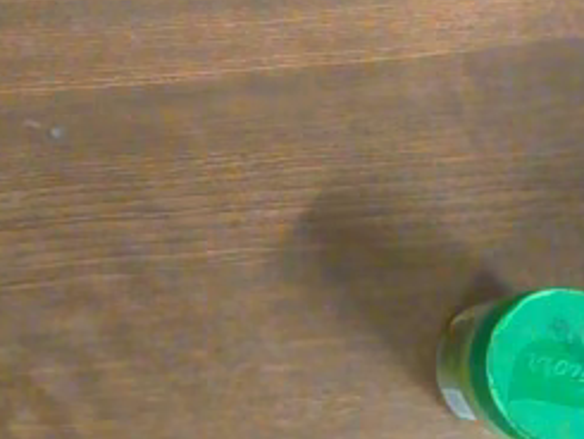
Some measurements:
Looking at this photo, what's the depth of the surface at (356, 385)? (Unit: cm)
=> about 40.3 cm
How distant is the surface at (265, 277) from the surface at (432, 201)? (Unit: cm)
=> about 9.8 cm
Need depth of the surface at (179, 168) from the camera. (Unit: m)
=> about 0.420 m
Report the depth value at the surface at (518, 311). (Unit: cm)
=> about 32.7 cm
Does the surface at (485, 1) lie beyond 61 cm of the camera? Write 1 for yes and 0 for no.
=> 0
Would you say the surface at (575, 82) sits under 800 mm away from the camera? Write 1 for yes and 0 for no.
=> 1
